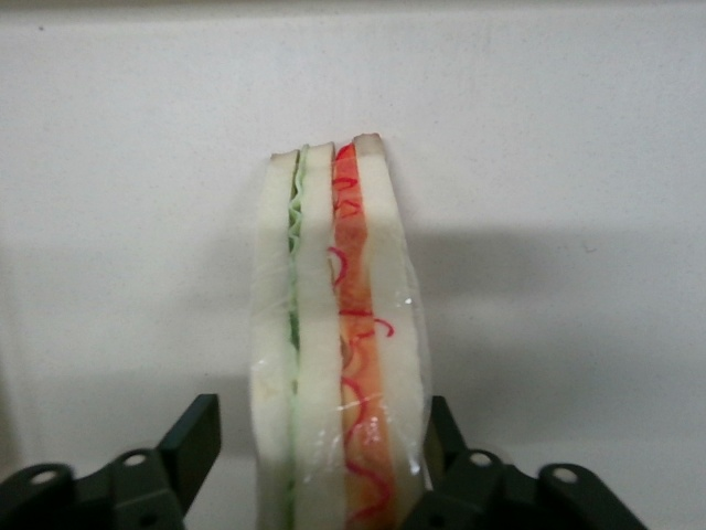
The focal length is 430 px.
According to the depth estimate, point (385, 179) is 155 mm from the camera.
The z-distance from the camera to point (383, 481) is 110 mm.
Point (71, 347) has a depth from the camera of 198 mm.
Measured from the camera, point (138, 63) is 172 mm away.
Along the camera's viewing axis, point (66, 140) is 179 mm out.
